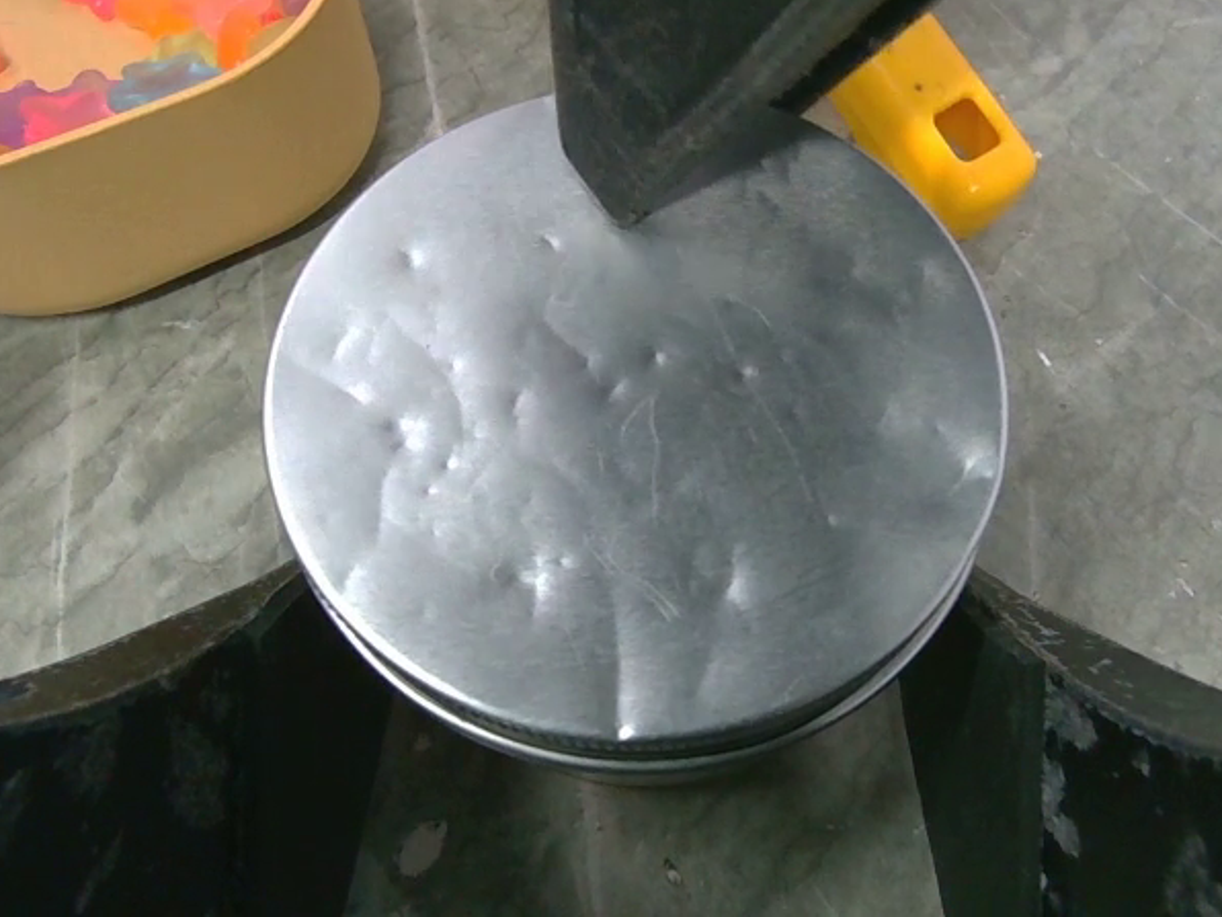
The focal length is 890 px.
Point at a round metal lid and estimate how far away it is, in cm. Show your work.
Location: (636, 435)
Edge pixels: (265, 404), (1001, 455)
Span in pixels = √((1001 - 265)² + (455 - 404)²) = 738 px
Physical span ≈ 7.8 cm
Distance = focal length × physical span / span in pixels = 890 × 7.8 / 738 = 9.4 cm
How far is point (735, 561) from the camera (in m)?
0.087
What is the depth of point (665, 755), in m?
0.086
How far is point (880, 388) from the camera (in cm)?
9.6
